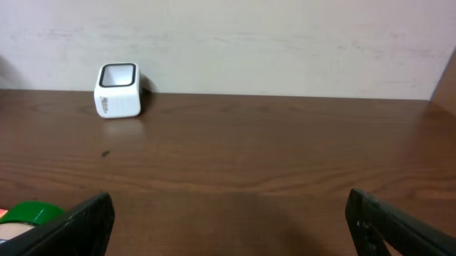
The physical width of the scanner comes out to 9 centimeters.
The scanner appears at a camera distance of 47 centimeters.
